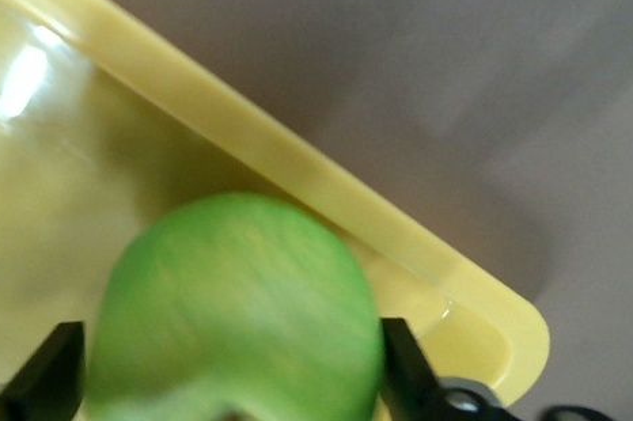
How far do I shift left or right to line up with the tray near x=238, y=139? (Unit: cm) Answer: Right 0.3 cm
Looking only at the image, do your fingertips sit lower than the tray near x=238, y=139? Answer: Yes
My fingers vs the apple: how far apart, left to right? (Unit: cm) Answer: Right 0.4 cm
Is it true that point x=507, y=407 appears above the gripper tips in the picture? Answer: No
